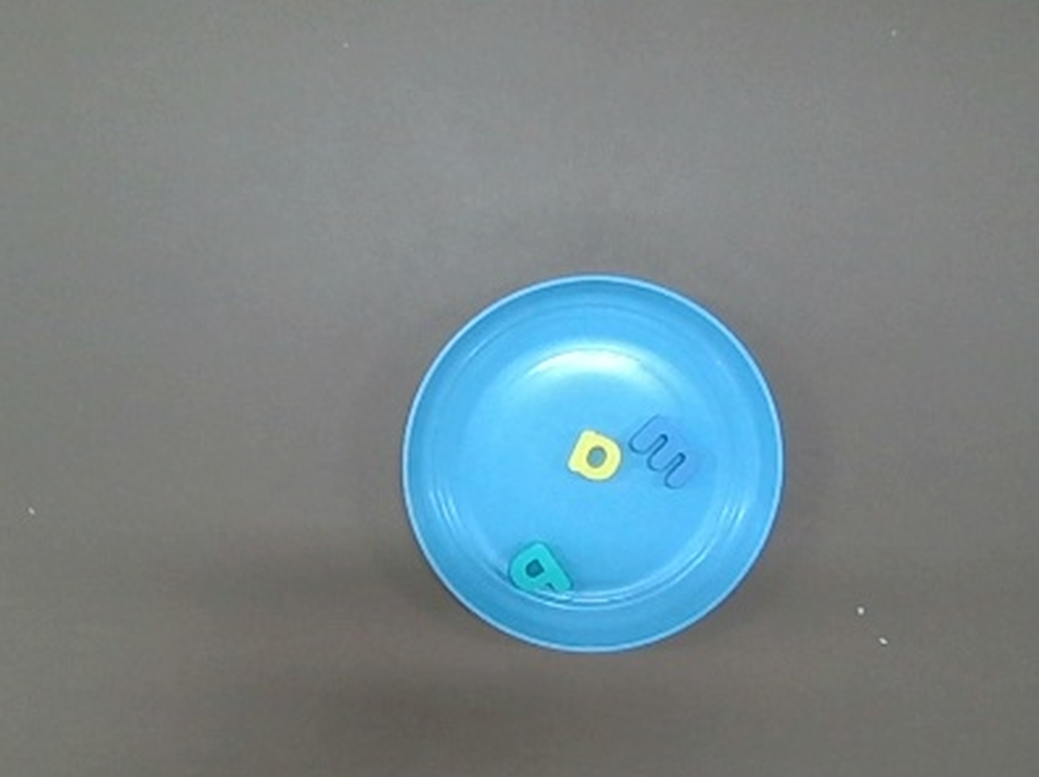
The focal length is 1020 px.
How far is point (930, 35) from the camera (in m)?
0.52
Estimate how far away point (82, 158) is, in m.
0.53
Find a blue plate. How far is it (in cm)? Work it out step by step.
Position in the image: (592, 542)
Opposite edges: (404, 463), (781, 463)
Size in the image = 781 - 404 = 377 px
True size ~ 19.7 cm
Distance from the camera = focal length * true size / size in the image = 1020 * 19.7 / 377 = 53.3 cm
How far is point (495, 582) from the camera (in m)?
0.55
